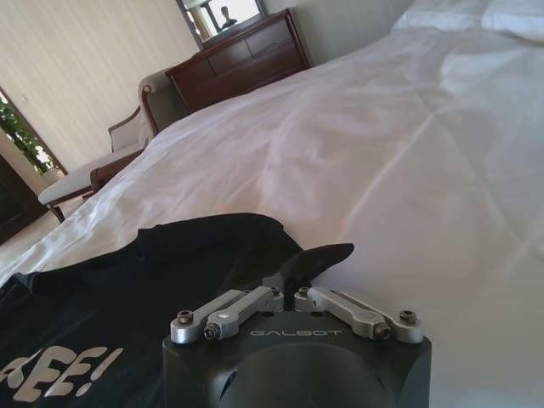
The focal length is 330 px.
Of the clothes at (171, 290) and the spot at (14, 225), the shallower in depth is the clothes at (171, 290).
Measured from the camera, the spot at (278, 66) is 2.682 m away.
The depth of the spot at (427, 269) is 0.249 m.
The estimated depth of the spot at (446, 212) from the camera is 0.285 m.
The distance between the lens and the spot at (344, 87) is 0.698 m.
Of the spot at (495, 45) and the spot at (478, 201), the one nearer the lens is the spot at (478, 201).
